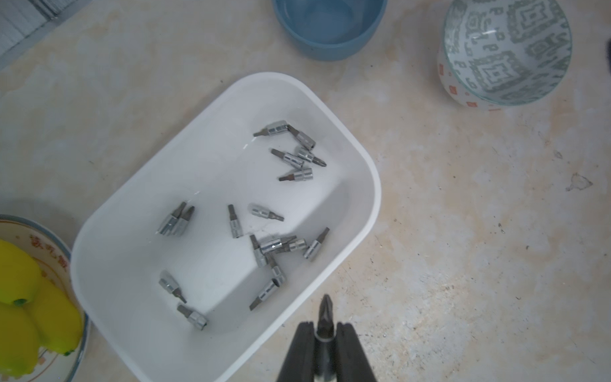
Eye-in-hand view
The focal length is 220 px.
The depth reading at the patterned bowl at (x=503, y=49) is 8.9 inches.
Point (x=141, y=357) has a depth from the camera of 7.1 inches.
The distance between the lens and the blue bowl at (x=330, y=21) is 10.1 inches.
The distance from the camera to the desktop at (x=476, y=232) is 9.0 inches.
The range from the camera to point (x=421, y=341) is 8.6 inches.
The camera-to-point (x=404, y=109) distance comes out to 9.7 inches.
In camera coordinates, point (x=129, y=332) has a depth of 7.5 inches.
